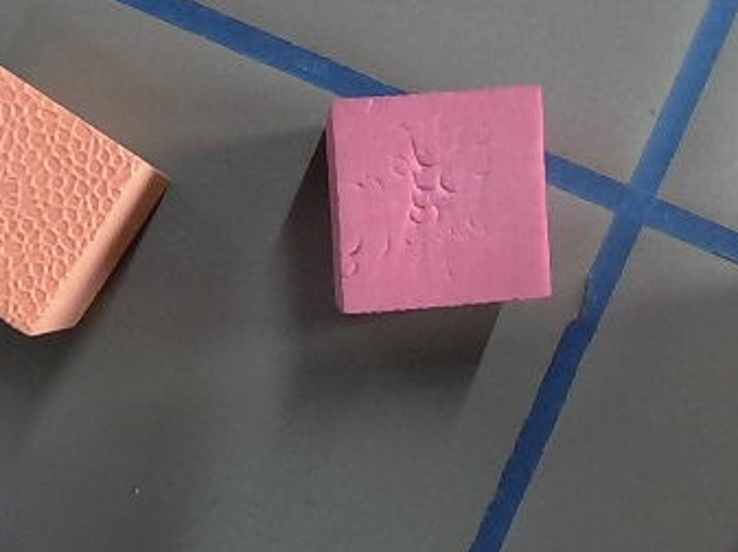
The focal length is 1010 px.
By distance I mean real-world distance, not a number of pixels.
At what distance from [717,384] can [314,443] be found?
140 mm

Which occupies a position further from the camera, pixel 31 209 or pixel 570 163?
pixel 570 163

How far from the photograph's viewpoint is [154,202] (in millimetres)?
339

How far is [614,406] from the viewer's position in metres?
0.354

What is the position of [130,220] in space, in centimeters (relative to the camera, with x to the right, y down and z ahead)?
(-7.5, -1.8, 31.6)

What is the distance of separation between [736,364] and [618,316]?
4.4 centimetres

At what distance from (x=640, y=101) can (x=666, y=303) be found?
6.9 centimetres

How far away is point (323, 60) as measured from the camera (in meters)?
0.346

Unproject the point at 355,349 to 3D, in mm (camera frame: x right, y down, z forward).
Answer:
(-5, 25, 348)

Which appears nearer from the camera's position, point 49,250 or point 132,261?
point 49,250

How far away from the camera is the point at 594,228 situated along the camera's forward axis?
1.158ft

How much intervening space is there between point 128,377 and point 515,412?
0.134 metres

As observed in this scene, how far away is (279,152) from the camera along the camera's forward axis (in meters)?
0.345

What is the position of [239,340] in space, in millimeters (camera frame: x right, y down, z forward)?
(-44, 22, 345)

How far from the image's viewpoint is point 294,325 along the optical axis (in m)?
0.346

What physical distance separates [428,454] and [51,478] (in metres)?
0.130

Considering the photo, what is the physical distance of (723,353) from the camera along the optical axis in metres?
0.357

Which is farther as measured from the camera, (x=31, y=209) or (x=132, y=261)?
(x=132, y=261)

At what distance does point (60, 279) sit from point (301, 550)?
0.431ft

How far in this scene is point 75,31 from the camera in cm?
34.0

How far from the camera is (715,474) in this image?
357 mm
